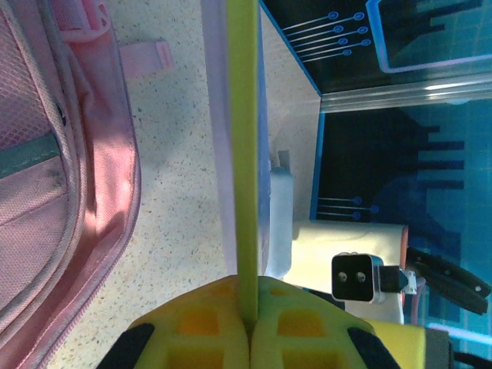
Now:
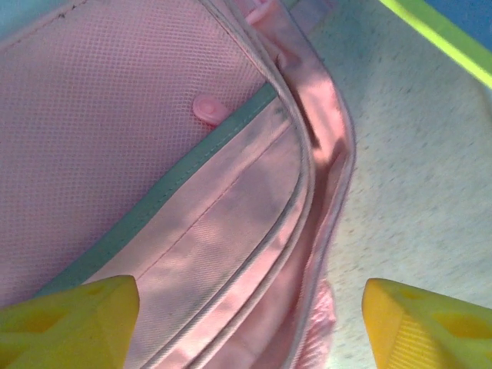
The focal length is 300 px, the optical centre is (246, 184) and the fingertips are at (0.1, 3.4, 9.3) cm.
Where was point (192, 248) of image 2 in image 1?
out of view
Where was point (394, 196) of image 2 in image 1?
[160, 264]
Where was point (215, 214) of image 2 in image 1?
out of view
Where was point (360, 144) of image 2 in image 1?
[145, 207]
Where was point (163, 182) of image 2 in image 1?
out of view
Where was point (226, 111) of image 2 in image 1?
out of view
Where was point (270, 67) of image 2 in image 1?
[63, 117]
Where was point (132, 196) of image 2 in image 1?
out of view
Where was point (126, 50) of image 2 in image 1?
out of view
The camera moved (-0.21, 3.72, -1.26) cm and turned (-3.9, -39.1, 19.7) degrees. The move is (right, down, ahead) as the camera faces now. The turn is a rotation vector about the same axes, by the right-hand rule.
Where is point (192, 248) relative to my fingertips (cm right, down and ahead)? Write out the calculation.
Match in image 1: out of view, so can't triangulate
Estimated depth ≈ 14.6 cm
Right of the camera = (x - centre x) × depth / focal length = (192 - 246) × 14.6 / 300 = -2.6 cm
Down from the camera = (y - centre y) × depth / focal length = (248 - 184) × 14.6 / 300 = 3.1 cm
From the fingertips = (right, down, depth) - fingertips = (-2.6, 3.1, 14.6) - (0.1, 3.4, 9.3) = (-2.7, -0.3, 5.3) cm
Between the fingers? no
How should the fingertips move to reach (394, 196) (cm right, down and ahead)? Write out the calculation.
Match in image 1: (160, 264)
Lens distortion: small
Corrected for the turn = (160, 264) rotated by (3.9, 39.1, -19.7) degrees = (401, 235)
Shift in y = 235 - 196 = 39 px
Pixels from centre = 235 - 184 = 51 px
Depth = (focal length × move down - pixels from centre × move ahead) / shift = (300 × 3.72 - 51 × (-1.26)) / 39 = (1116 - (-64.26)) / 39 = 1180.26 / 39 = 30.3 cm
Right of the camera ≈ 15.1 cm
Down from the camera ≈ 1.3 cm
From the fingertips = (right, down, depth) - fingertips = (15.1, 1.3, 30.3) - (0.1, 3.4, 9.3) = (15.0, -2.1, 21.0) cm
Between the fingers? no
